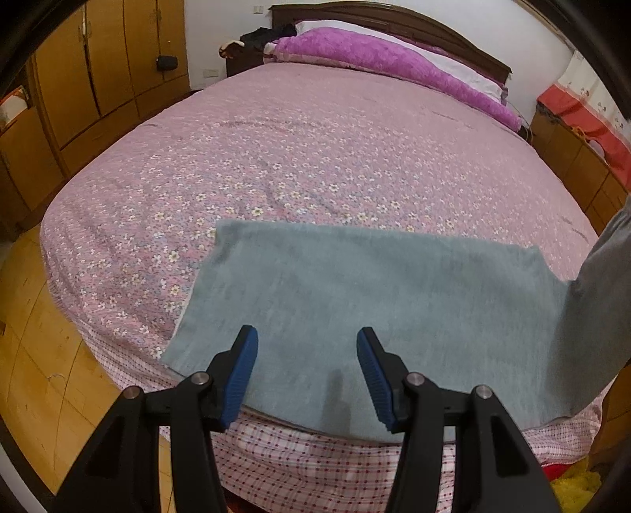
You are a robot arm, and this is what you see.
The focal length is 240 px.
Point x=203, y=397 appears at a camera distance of 68mm.
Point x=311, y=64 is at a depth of 1121mm.
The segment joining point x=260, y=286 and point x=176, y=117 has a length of 531mm.
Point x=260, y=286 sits 189mm from the camera.
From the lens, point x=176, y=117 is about 441mm away.
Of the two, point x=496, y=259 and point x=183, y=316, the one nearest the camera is point x=183, y=316.
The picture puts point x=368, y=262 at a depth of 200mm.
